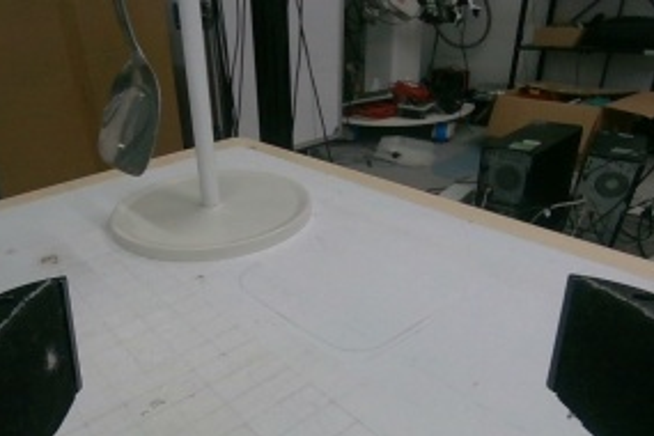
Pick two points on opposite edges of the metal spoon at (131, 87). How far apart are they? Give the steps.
True size: about 3.2 cm
Opposite edges: (113, 86), (159, 91)
Size in the image = sqrt((159 - 113)^2 + (91 - 86)^2) = 46 px
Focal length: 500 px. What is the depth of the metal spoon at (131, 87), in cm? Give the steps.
Depth = focal length * true size / size in the image = 500 * 3.2 / 46 = 34.8 cm
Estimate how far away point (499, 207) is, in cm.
161.8
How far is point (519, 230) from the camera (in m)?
0.457
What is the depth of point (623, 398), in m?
0.075
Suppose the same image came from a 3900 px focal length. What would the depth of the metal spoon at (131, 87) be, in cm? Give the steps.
Depth = focal length * true size / size in the image = 3900 * 3.2 / 46 = 271.3 cm
